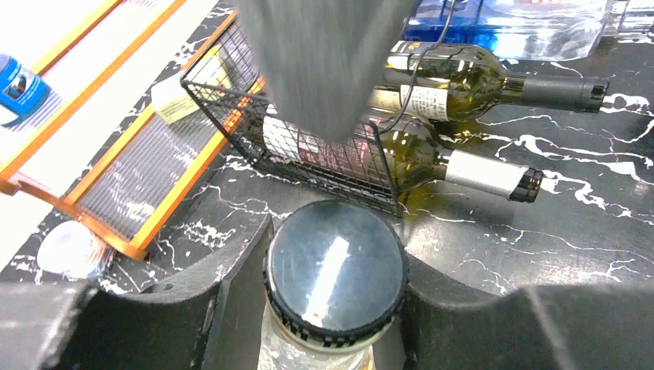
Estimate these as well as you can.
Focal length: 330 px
From where the picture was taken, the dark capsule located at 558,92 is about 10.9 in away.
The camera is separated from the wine rack located at 332,165 by 12.8 in.
The camera sees the silvery capsule located at 487,172 at a depth of 10.4 in.
The distance of the wine rack located at 332,165 from the dark capsule located at 558,92 is about 8.0 in.
The camera depth at pixel 498,121 is 13.9 in.
In terms of distance to the camera, between pixel 399,219 and the wine bottle located at 411,153 the larger belongs to pixel 399,219.
A straight line from the silvery capsule located at 487,172 to pixel 144,222 would be 15.4 in long.
